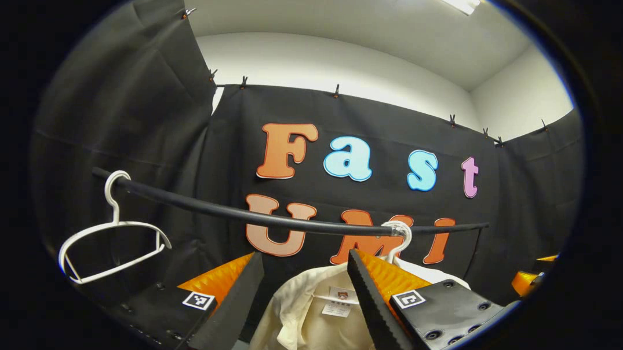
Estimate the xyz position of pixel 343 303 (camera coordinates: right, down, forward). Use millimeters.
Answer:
(66, 284, 274)

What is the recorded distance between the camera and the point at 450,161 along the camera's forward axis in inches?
36.18

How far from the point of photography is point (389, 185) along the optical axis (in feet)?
2.940

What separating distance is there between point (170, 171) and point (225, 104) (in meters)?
0.642

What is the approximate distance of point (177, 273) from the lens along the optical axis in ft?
1.944

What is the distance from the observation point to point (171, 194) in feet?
0.586

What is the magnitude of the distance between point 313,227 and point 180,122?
34.81 inches

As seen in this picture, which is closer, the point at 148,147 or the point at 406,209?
the point at 148,147

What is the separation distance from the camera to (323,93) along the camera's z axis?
1053 mm

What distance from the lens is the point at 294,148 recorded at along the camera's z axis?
3.153 feet

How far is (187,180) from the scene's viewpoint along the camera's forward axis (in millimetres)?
797

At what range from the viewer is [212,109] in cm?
102.9

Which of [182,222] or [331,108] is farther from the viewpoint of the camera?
[331,108]

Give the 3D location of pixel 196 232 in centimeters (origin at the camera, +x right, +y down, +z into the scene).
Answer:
(-58.4, 34.5, 77.8)

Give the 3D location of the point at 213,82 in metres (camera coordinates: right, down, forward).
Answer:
(-0.646, -0.696, 0.960)

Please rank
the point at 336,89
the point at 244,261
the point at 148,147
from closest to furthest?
1. the point at 244,261
2. the point at 148,147
3. the point at 336,89

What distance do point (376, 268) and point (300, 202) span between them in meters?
0.783

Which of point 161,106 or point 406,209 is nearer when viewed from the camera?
point 161,106

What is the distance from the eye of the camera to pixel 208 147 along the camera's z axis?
953mm

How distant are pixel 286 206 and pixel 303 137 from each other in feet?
1.383

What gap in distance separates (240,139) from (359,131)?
67.2 cm

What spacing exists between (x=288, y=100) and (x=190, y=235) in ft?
3.376

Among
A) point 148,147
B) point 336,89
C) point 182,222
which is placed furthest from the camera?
point 336,89
